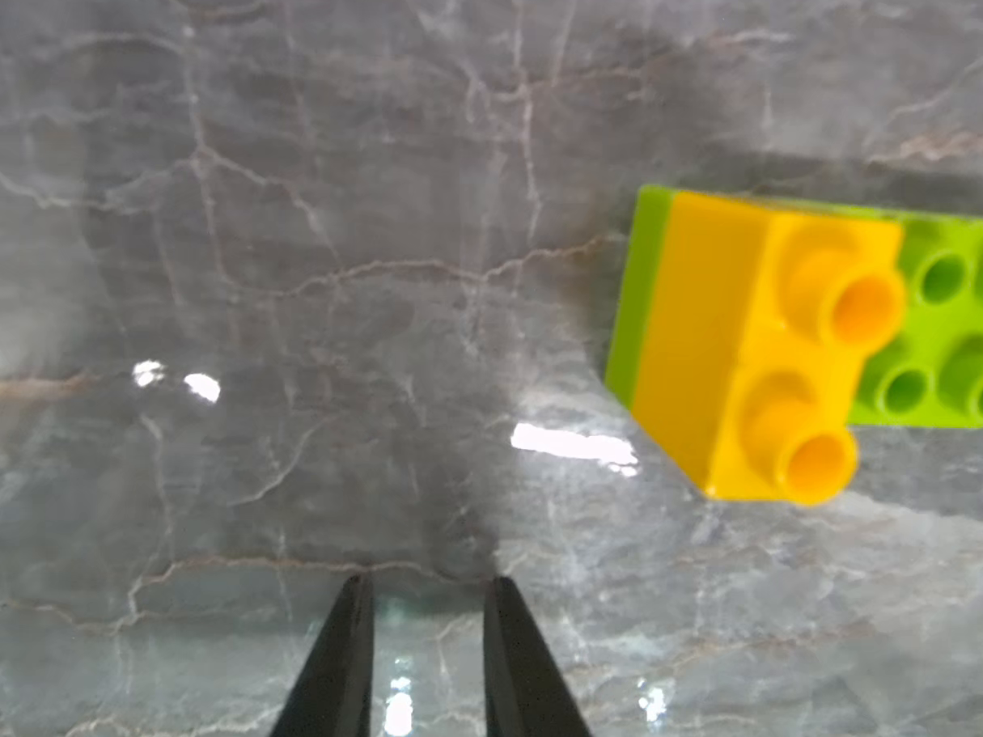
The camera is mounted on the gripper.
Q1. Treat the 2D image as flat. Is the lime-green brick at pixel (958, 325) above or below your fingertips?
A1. Above.

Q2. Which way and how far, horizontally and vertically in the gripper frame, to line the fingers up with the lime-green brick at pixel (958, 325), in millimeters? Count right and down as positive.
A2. (+77, -50)

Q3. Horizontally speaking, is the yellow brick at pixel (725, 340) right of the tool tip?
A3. Yes.

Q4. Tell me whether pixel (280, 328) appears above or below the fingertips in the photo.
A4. Above.

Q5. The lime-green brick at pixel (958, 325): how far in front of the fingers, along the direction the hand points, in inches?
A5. 0.2

